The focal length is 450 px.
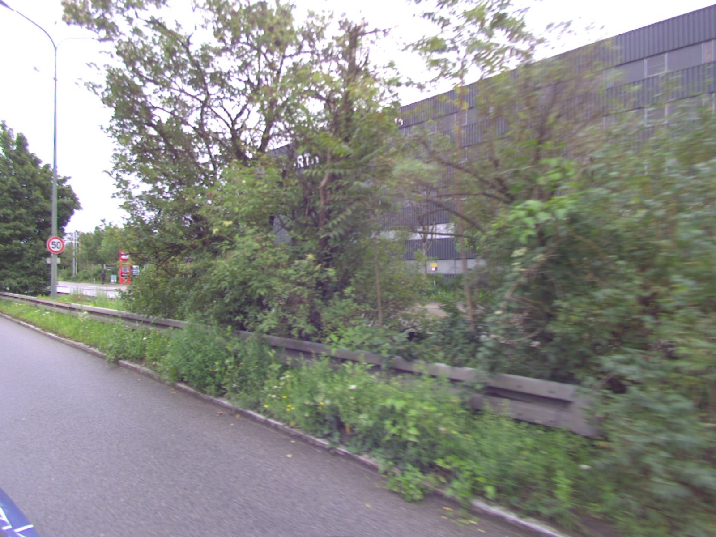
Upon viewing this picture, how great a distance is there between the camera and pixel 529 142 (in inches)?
142

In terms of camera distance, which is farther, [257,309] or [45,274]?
[45,274]

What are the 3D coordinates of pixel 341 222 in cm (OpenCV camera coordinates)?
(-20, -54, 540)

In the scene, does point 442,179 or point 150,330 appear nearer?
point 442,179

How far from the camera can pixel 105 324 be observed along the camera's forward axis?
8934 millimetres

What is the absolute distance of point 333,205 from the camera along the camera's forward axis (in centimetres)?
521

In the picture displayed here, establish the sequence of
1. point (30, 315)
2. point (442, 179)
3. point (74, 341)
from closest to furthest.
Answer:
point (442, 179), point (74, 341), point (30, 315)

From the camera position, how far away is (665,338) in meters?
2.52

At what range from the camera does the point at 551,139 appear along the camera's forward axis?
3.48 m

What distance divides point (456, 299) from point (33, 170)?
21900 millimetres

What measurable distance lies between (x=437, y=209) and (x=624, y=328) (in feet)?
6.25

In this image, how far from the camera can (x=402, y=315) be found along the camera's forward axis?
17.0 feet

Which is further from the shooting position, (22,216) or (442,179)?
(22,216)

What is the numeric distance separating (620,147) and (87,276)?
8060 centimetres

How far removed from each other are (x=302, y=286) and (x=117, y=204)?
408 cm

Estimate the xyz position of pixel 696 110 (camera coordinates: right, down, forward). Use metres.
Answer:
(2.40, -1.09, 3.26)

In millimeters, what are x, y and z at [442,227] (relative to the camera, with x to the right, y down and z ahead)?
(776, -365, 4123)

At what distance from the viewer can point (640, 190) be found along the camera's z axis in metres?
2.74

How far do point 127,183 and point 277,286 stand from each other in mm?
4144

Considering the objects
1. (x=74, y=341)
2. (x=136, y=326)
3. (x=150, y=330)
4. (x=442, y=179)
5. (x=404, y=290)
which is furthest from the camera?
(x=74, y=341)

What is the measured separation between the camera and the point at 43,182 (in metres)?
19.9

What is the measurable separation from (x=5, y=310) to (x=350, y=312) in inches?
633

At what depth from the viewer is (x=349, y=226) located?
4707 millimetres
